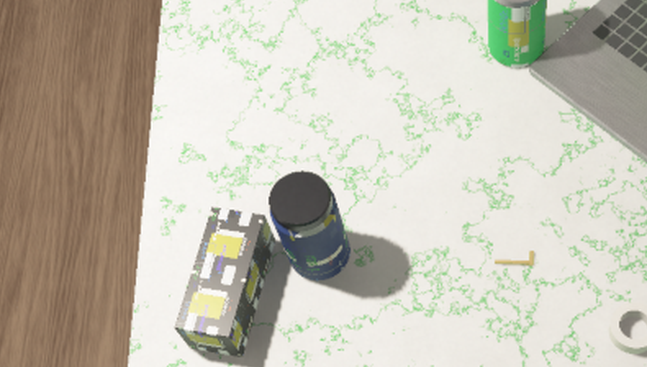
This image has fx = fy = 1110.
> Estimate depth: pixel (210, 331).
112.0 cm
> Would the box located at (226, 282) be more than 80 cm from the camera in this shot? Reply YES or NO.
YES
> how far apart the can located at (516, 12) and the box located at (226, 282)
42.2 cm
> Depth to pixel (492, 22), please.
123.3 cm
> The jar located at (310, 225) from pixel (500, 261), distance?
22.5 cm
> From this vantage point, how far off is the can located at (516, 12)?
118.9 cm
> So how far is pixel (492, 22) from pixel (208, 343)?
46.9 cm
